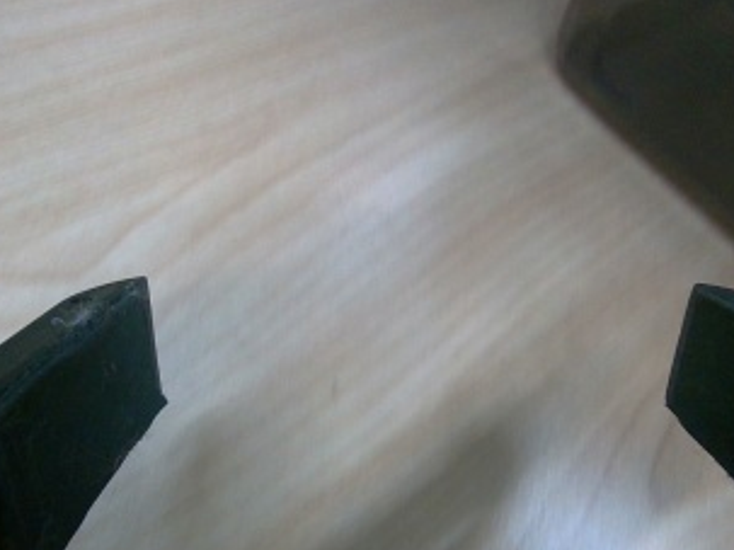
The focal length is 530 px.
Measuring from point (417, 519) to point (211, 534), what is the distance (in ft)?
0.14

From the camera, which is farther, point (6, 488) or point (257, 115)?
point (257, 115)

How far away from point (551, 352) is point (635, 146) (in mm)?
83

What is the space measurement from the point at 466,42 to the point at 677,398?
0.467 feet

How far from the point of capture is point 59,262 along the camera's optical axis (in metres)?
0.13

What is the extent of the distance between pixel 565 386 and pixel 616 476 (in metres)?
0.02

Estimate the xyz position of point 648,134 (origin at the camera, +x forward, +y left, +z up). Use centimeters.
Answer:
(17.4, -9.3, 4.6)

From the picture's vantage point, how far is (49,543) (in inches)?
2.42

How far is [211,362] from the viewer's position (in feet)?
0.39

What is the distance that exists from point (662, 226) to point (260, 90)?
0.13 m

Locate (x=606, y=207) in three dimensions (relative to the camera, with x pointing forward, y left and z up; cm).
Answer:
(15.6, -7.1, 2.0)

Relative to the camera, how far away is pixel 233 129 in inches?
5.96

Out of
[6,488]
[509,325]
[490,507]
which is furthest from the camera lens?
[509,325]

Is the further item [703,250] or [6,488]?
[703,250]

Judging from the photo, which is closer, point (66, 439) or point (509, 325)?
point (66, 439)

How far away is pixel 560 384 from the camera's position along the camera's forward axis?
12.8cm

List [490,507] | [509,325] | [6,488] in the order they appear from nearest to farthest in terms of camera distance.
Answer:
[6,488]
[490,507]
[509,325]

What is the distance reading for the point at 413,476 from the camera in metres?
0.11

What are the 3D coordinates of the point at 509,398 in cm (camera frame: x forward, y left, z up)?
(12.5, -3.4, -2.9)

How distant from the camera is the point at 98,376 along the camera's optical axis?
7.0 centimetres

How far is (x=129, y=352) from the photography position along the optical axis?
77 millimetres

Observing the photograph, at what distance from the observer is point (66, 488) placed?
0.06m

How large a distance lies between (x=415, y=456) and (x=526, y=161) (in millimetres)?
95
